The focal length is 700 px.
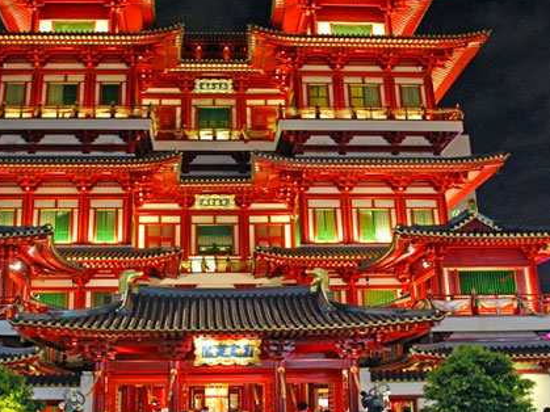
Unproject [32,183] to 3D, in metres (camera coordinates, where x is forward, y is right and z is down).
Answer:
(33.90, -12.01, -1.14)

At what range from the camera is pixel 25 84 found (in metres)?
36.6

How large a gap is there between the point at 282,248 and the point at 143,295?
32.1ft

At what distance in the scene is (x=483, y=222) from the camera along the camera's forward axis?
97.4ft

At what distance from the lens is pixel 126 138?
3587 centimetres

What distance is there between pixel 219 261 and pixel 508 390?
55.9 feet

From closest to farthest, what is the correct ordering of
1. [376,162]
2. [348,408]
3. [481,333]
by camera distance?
[348,408]
[481,333]
[376,162]

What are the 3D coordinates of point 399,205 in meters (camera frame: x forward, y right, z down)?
(36.00, 6.32, -0.02)

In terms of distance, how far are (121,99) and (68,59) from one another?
3.66 meters

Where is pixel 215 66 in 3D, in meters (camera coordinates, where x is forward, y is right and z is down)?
(39.54, -3.36, -7.89)

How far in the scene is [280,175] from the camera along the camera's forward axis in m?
35.1

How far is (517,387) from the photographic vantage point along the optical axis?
70.7ft

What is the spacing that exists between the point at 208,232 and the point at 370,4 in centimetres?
1589

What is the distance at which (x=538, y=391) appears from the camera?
2876 centimetres

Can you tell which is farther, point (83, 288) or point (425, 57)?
point (425, 57)

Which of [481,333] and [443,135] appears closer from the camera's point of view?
[481,333]

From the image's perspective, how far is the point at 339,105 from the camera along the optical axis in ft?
124

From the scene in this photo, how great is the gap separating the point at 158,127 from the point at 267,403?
66.8 ft

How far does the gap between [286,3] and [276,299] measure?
20997 mm

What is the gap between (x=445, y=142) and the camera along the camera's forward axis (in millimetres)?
37384

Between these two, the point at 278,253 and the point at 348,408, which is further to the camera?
the point at 278,253

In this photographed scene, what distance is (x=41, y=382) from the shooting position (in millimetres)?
26526

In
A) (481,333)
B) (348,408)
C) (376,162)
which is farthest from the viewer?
(376,162)
